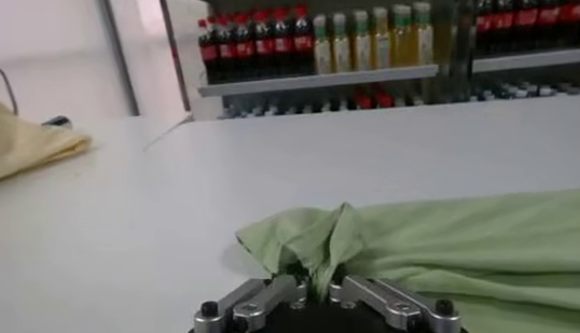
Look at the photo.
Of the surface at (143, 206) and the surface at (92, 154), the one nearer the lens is the surface at (143, 206).
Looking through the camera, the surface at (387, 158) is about 35.6 cm away.
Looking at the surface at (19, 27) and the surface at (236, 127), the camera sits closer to the surface at (236, 127).
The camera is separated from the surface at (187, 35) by 132.7 cm.
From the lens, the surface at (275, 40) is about 120.6 cm away.
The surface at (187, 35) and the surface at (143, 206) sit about 114.7 cm from each other.
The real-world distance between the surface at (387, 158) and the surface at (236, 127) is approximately 23.1 cm.
